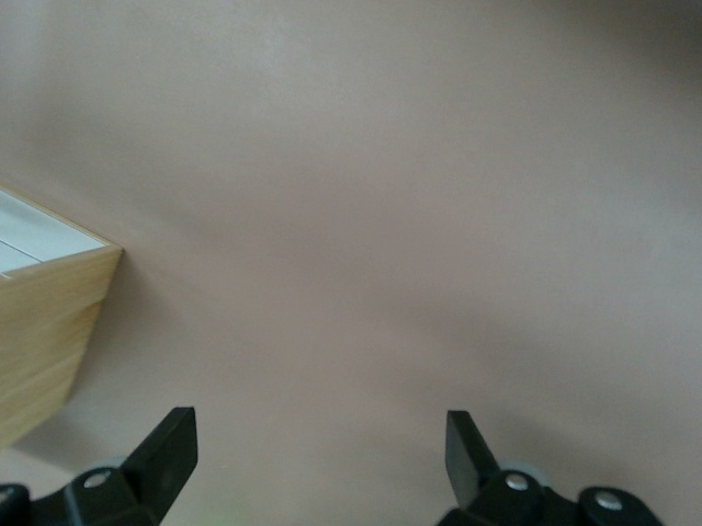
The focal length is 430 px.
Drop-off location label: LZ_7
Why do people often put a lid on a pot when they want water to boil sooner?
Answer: The lid keeps heat and steam in, so the water warms up faster.
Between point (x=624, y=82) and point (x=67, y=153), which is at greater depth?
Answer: Point (x=67, y=153).
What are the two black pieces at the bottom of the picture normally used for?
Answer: Gripping and holding things
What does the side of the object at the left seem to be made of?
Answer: Light-coloured wood
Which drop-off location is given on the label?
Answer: The drop-off location is LZ_7.
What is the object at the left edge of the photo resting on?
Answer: A plain, pale surface
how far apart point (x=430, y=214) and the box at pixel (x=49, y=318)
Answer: Roughly 427 mm.
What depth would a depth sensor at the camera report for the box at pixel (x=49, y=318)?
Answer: Roughly 449 mm.
